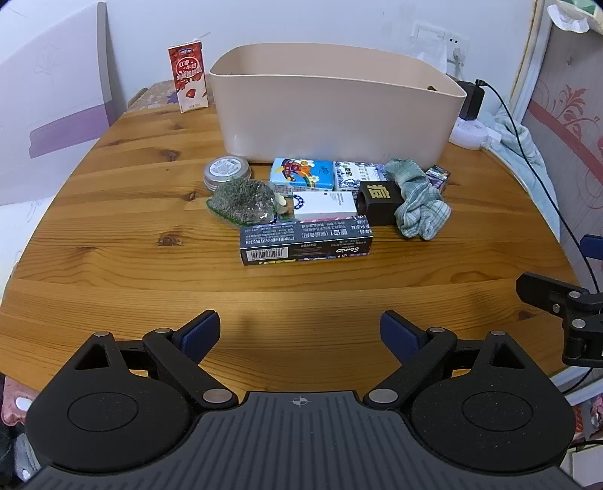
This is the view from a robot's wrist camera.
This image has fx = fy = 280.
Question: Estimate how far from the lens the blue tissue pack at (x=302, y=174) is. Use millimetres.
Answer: around 277 mm

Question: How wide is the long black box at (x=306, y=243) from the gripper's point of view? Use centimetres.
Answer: around 3.2 cm

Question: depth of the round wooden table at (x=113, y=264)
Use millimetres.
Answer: around 229 mm

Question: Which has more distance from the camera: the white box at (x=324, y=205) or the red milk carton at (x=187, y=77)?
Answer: the red milk carton

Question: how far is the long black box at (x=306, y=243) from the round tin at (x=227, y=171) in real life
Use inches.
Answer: around 5.0 in

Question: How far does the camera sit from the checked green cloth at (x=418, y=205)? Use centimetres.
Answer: around 22.4 cm

